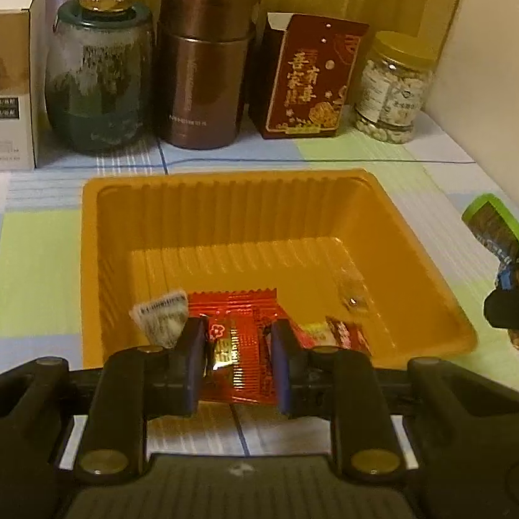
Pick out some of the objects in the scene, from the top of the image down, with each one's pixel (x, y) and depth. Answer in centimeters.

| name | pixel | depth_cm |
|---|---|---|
| plastic jar | [397, 75] | 57.8 |
| dark red box | [301, 78] | 53.8 |
| orange plastic tray | [334, 243] | 45.4 |
| white snack packet | [162, 319] | 33.4 |

